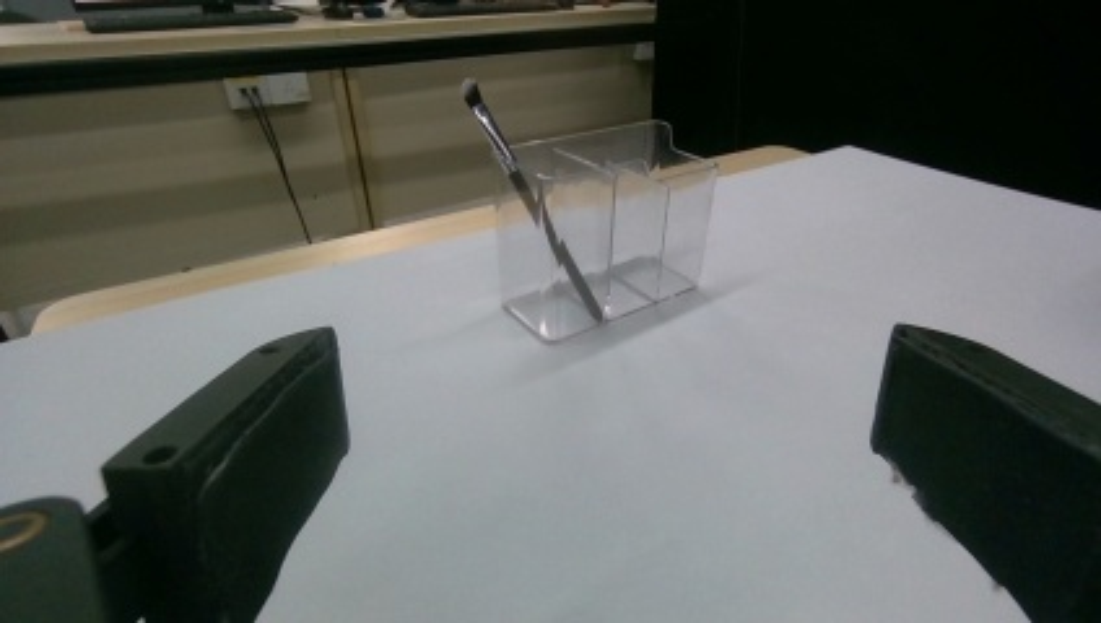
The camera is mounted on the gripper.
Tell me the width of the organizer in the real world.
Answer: 0.133 m
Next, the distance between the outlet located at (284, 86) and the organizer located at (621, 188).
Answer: 1.218 m
